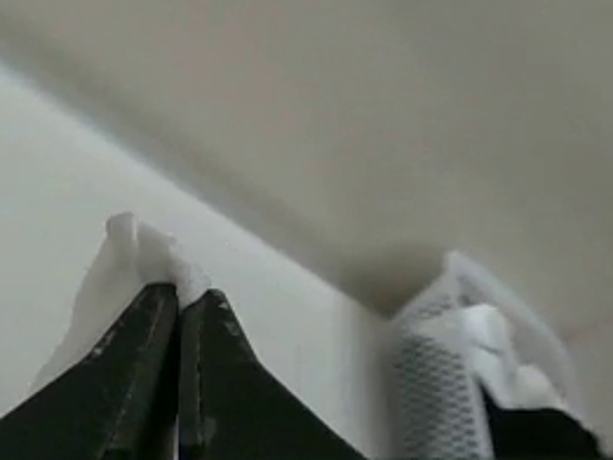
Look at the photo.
Need depth of the surface at (419, 367) from the camera. [centimeters] Answer: Its depth is about 88.1 cm.
Need depth of the surface at (233, 397) from the camera. [centimeters] Answer: Its depth is about 9.6 cm.
Need depth of the surface at (306, 320) from the camera. [centimeters] Answer: Its depth is about 79.4 cm.
Need depth of the surface at (254, 245) from the camera. [centimeters] Answer: Its depth is about 77.6 cm.
Need depth of the surface at (482, 95) from the camera. [centimeters] Answer: Its depth is about 72.3 cm.
